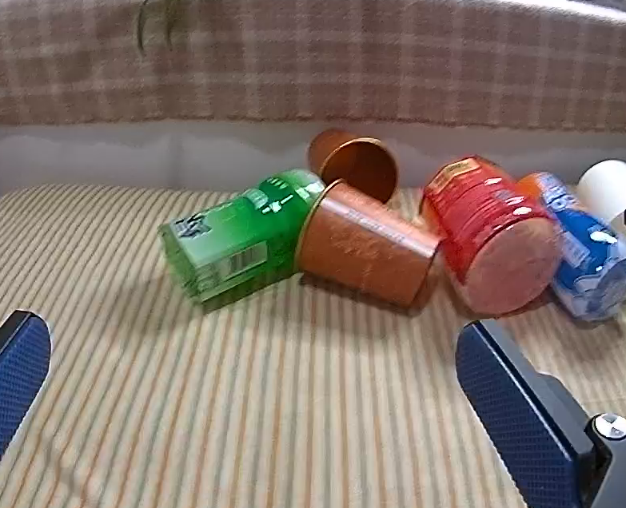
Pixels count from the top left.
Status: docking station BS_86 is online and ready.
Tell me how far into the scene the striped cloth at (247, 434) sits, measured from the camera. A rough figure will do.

Roughly 251 mm.

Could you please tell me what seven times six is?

Seven times six is forty-two.

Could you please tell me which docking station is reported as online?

BS_86

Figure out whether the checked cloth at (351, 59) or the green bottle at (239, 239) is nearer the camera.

The green bottle is the nearer one.

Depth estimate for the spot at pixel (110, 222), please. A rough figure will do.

I'd estimate 403 mm.

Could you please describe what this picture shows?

Several colourful containers and two copper-coloured cups lie on a striped cloth, with a gripper's two fingers in the foreground.

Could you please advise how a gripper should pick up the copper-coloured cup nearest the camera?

Grip gently across its sides.

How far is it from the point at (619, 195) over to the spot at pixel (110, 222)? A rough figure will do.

Looks like 434 mm.

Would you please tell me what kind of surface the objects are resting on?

A striped cloth surface.

